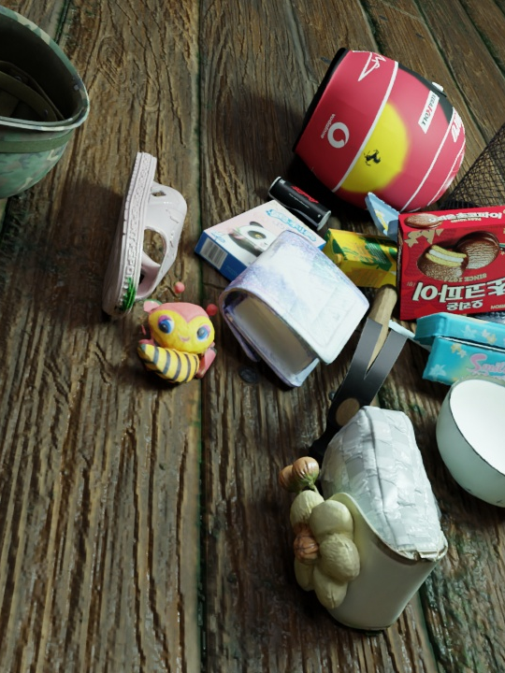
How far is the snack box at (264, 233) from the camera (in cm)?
100.0
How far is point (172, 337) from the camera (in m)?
0.777
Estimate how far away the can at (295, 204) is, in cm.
111.5
